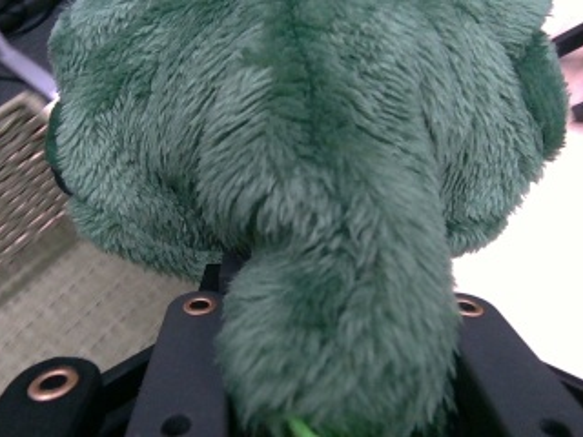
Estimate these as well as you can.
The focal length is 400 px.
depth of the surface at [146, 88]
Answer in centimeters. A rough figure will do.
9
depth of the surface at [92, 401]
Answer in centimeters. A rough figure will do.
6
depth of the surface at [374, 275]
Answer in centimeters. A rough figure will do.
6
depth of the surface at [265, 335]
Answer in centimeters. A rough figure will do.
6
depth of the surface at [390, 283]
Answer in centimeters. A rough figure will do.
6
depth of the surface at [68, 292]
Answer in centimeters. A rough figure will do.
31
